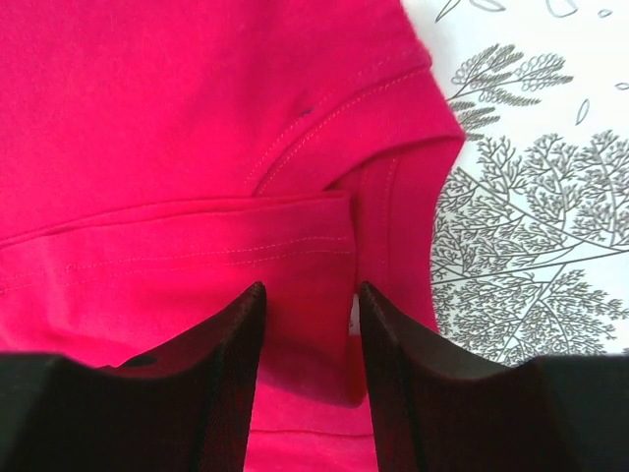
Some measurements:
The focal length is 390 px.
Can you tell how far pixel x=404, y=100 is from the camera? -> Around 12.1 cm.
which of pixel x=300, y=441 and pixel x=109, y=230 does the camera see from farther away -> Pixel x=300, y=441.
Along the viewing direction, how far away is pixel x=490, y=165? -> Around 13.0 cm.
